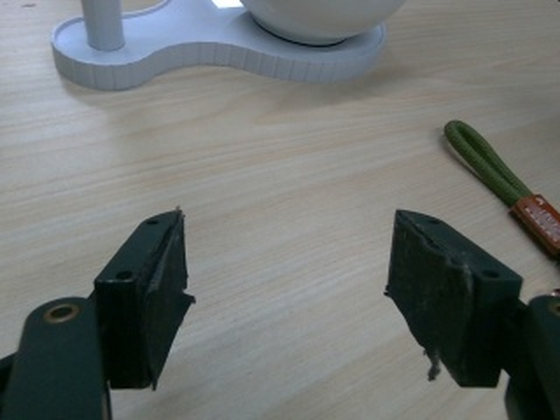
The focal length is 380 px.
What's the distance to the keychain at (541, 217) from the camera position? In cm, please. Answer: 20.3 centimeters
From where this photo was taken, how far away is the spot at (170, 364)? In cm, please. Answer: 12.4 centimeters
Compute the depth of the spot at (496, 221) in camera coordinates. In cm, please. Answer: 21.0 centimeters
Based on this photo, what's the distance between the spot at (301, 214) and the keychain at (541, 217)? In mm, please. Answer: 127 millimeters
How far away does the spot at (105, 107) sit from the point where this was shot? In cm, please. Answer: 19.5 centimeters
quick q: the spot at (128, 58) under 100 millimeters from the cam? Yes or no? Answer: no
